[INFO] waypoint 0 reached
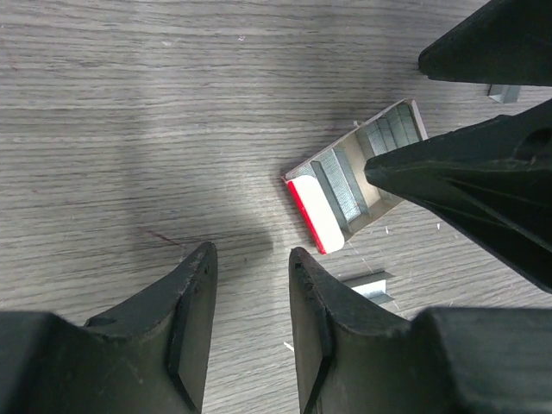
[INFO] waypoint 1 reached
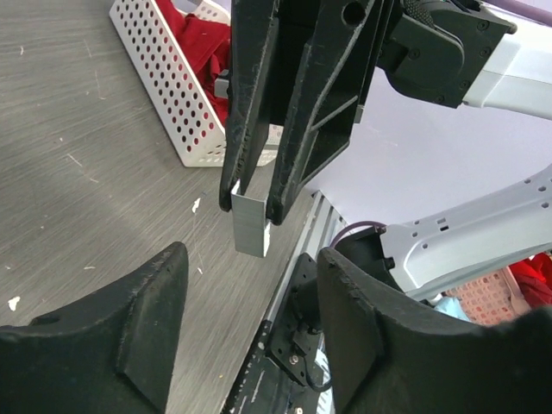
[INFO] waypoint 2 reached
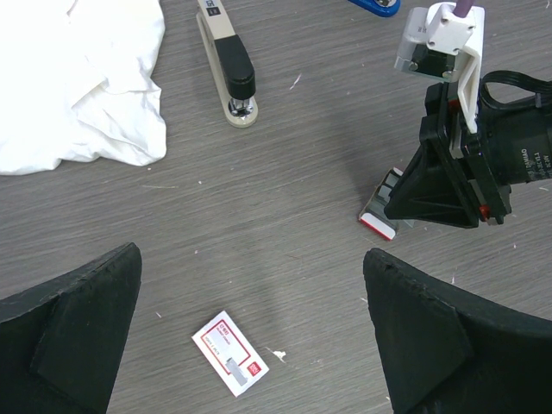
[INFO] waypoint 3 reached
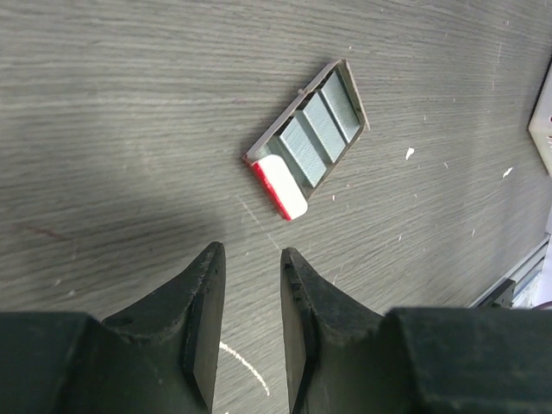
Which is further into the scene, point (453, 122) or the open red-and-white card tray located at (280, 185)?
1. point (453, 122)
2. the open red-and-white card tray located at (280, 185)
1
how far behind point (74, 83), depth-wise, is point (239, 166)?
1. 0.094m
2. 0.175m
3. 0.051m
3
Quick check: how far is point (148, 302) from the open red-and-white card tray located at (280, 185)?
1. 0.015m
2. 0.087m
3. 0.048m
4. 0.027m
2
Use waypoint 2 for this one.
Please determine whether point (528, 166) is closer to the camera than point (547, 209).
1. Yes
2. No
1
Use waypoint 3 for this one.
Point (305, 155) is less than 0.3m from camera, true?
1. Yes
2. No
1
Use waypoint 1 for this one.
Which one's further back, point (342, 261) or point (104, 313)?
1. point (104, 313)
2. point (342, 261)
2
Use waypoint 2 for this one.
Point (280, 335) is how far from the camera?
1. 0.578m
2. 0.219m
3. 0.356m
3
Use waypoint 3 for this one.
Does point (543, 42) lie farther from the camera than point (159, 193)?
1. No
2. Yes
2
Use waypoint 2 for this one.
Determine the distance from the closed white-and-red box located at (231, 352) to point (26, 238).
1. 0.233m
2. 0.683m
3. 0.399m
1
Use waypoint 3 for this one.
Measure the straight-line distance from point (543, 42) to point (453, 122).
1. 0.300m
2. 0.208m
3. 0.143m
2
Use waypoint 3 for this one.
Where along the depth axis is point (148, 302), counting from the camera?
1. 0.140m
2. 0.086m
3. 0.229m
2
